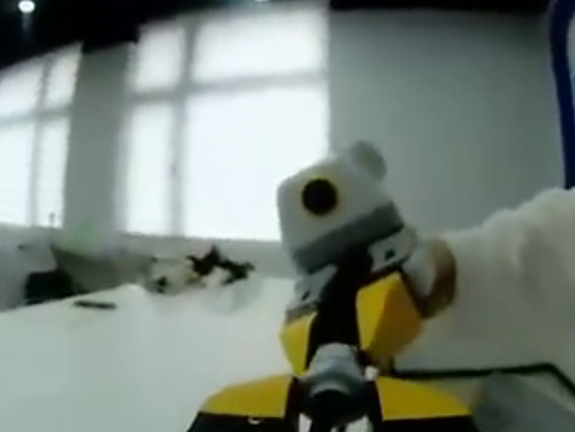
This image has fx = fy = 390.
Operator: For my depth test, please say which of point 147,78 and point 446,199 is the farther object. Reply in plain English.
Robot: I think point 147,78.
Operator: Distance, point 475,93 to point 555,110? (in m) Reply in plain English.
Robot: Just about 0.62 meters.
Operator: camera to point 475,93 distance pls
(in m) Reply in plain English.
Robot: Point 475,93 sits about 2.35 meters away.
Operator: Where along the depth axis is point 268,266, counting from the camera? (in m) Reply in plain English.
Robot: I'd say 2.63 meters.
Operator: Give the depth of point 555,110 relative to the camera. (in m) Reply in plain English.
Robot: Estimated at 2.21 meters.
